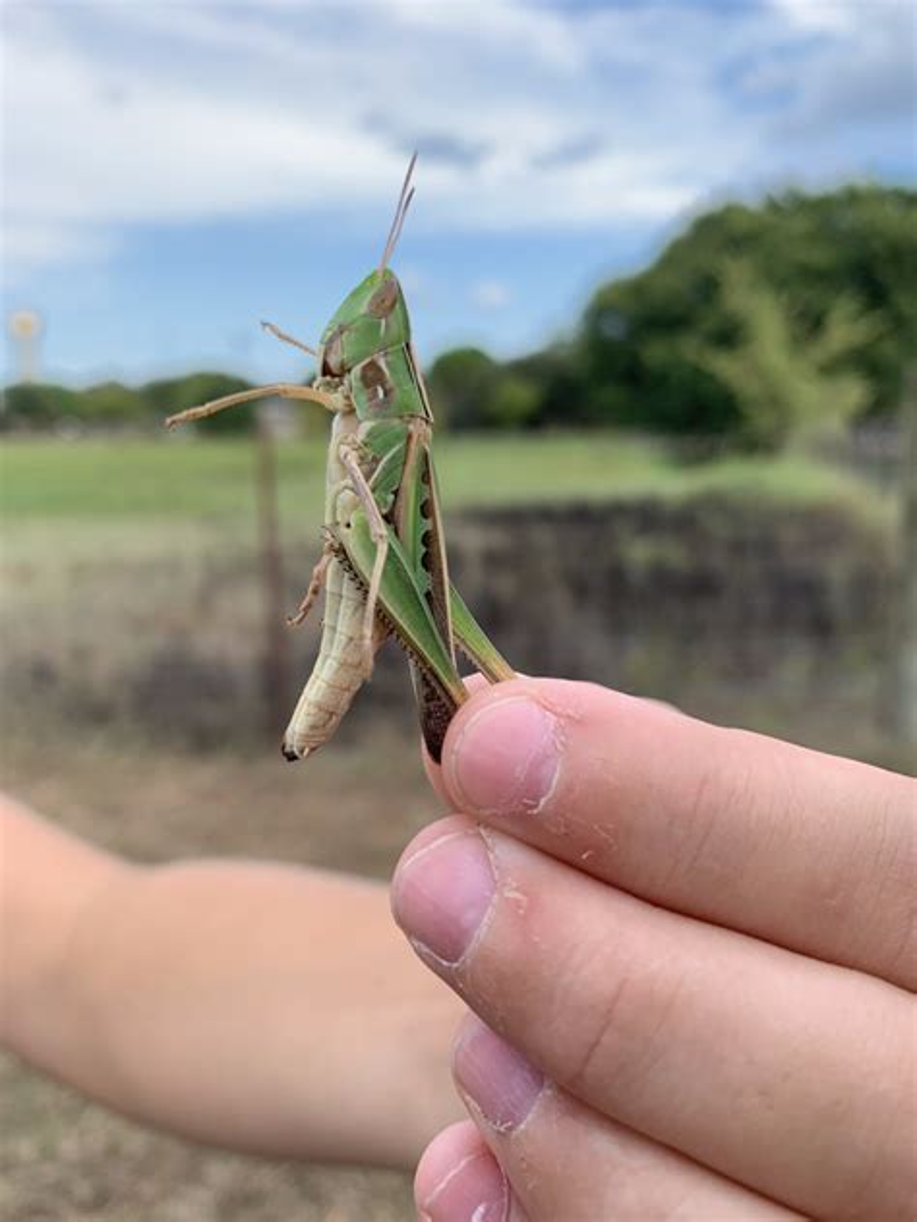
Input: Could you tell me how long the green grasshopper at (376, 521) is in the real world?
Output: 0.051 metres.
Input: Camera-to-green grasshopper at (376, 521) range?
Output: 0.133 metres.
